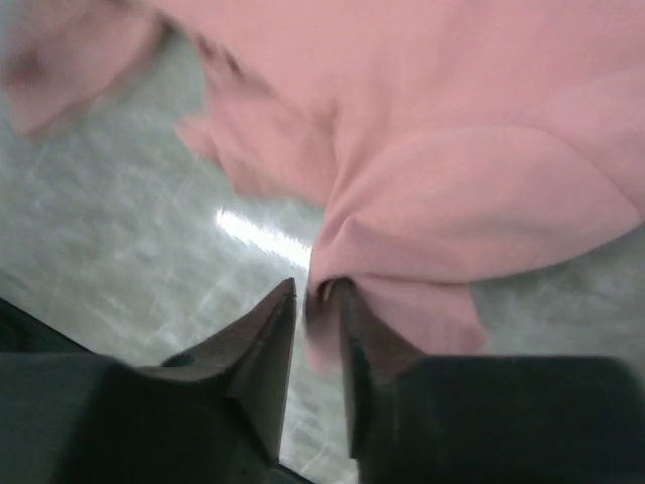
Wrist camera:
The estimated depth of the point at (628, 165) from the camera is 16.1 cm.
The distance from the camera to the point at (262, 226) comes out to 27.9 cm.
The depth of the point at (560, 231) is 16.4 cm.
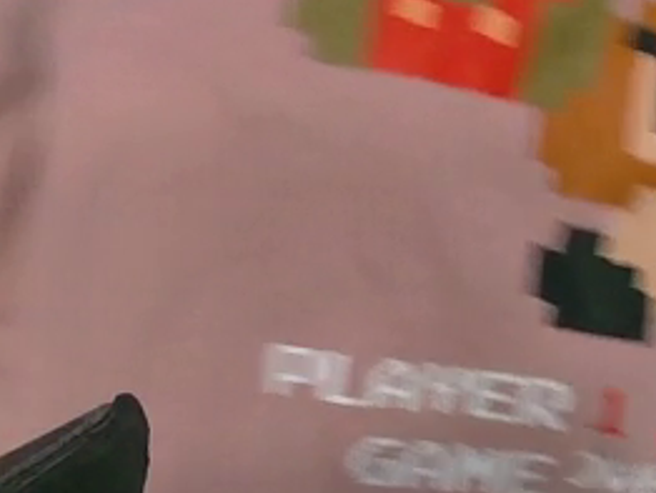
The estimated depth of the point at (564, 13) from the camera is 24.9 cm.
The distance from the camera to the point at (309, 416) comes out to 25.0 cm.
The depth of the point at (181, 354) is 25.0 cm.
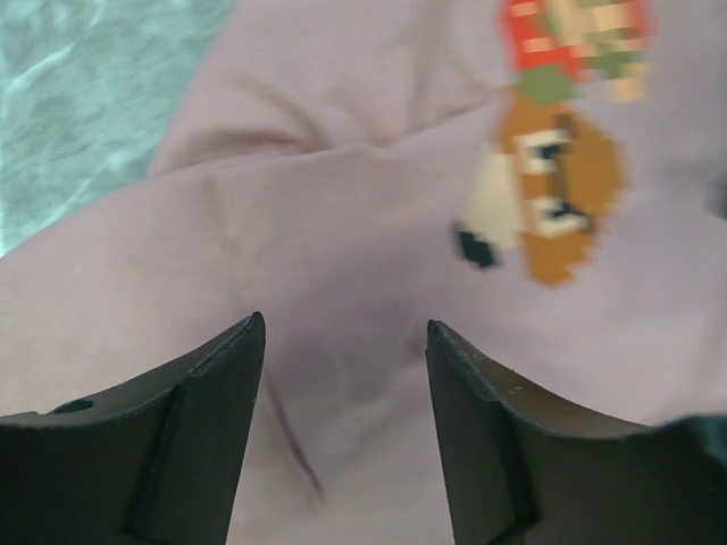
The estimated depth of the point at (295, 520) from the camera is 20.5 cm.
The distance from the camera to the point at (444, 414) comes out to 11.5 cm.
The depth of the point at (512, 35) is 23.0 cm.
